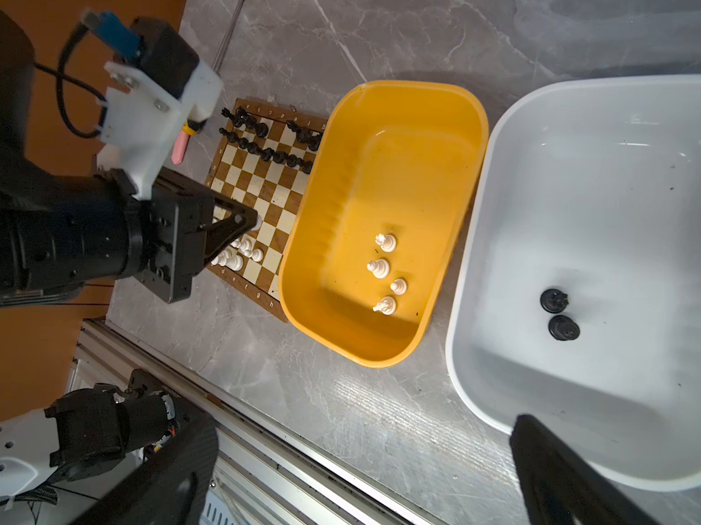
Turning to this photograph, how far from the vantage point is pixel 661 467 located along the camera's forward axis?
181 millimetres

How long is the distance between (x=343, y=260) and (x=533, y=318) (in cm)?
20.3

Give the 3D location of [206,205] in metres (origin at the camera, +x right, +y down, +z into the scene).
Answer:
(-0.090, -0.034, 0.195)

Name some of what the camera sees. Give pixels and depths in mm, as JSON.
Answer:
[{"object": "white tub", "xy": [643, 112], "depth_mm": 214}]

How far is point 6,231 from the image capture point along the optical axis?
5.54 inches

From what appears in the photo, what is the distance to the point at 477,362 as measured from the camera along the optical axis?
0.904ft

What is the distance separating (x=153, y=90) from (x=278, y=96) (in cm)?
31.4

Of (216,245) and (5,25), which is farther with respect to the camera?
(216,245)

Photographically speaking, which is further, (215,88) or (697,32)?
(697,32)

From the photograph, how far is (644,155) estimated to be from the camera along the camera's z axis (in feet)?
0.782

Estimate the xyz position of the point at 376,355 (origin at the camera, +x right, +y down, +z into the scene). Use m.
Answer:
(0.024, 0.078, 0.274)

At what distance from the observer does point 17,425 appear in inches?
13.22

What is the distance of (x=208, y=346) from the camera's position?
1.507 ft

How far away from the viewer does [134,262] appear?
0.190 metres

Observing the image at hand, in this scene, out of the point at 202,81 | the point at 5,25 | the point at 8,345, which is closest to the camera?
the point at 5,25

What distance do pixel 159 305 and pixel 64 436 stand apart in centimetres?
20.8

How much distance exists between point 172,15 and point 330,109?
19.71 inches

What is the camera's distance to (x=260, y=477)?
388mm
